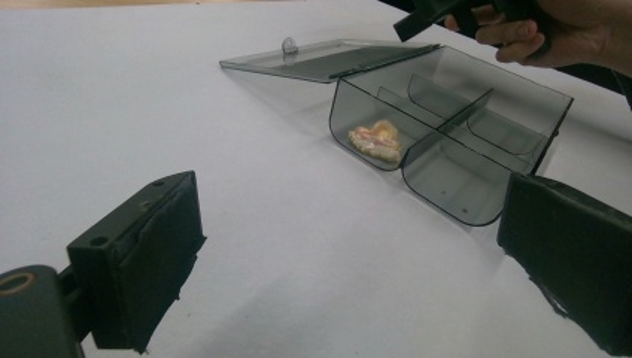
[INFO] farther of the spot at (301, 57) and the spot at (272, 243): The spot at (301, 57)
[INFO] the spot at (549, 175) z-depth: 10.2 inches
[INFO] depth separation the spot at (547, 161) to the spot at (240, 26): 4.6 inches
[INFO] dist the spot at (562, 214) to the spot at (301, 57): 12.8 inches
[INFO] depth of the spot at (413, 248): 6.7 inches
